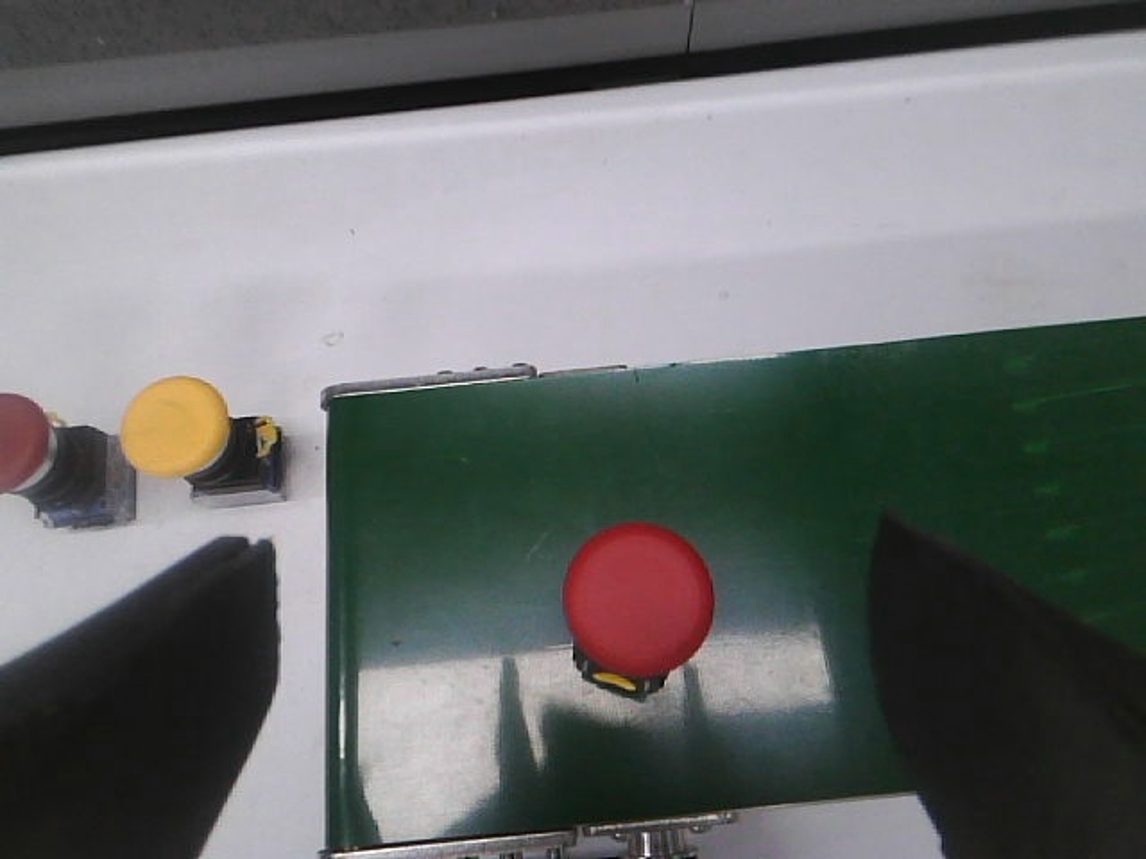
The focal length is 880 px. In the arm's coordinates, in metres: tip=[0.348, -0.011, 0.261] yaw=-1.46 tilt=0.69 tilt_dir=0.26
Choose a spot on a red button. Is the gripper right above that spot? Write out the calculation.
Red button: at (638, 586)
Going straight down, the gripper lands at: (608, 665)
Error right in the image: about 0.007 m
Error up in the image: about 0.019 m
Image right, in the arm's axes = (cos(yaw), sin(yaw)) = (cos(-1.46), sin(-1.46)) = (0.111, -0.994)
Image up, in the arm's axes = (-sin(yaw), cos(yaw)) = (0.994, 0.111)
Move = error right * image right + error up * image up = 0.007 * (0.111, -0.994) + 0.019 * (0.994, 0.111) = (0.020, -0.005) m
New position = tip + move = (0.348, -0.011) + (0.020, -0.005) = (0.368, -0.016) m
Length of the move = sqrt(0.020^2 + (-0.005)^2) = 0.021 m
Lined up (within 0.02 m)? 0.021 >= 0.02, so no
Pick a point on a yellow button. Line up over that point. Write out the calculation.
Yellow button: at (176, 425)
Going straight down, the gripper lands at: (608, 665)
Error right in the image: about -0.156 m
Error up in the image: about 0.079 m
Image right, in the arm's axes = (cos(yaw), sin(yaw)) = (cos(-1.46), sin(-1.46)) = (0.111, -0.994)
Image up, in the arm's axes = (-sin(yaw), cos(yaw)) = (0.994, 0.111)
Move = error right * image right + error up * image up = -0.156 * (0.111, -0.994) + 0.079 * (0.994, 0.111) = (0.061, 0.164) m
New position = tip + move = (0.348, -0.011) + (0.061, 0.164) = (0.409, 0.153) m
Length of the move = sqrt(0.061^2 + 0.164^2) = 0.175 m
Lined up before the move (within 0.02 m)? 0.175 >= 0.02, so no
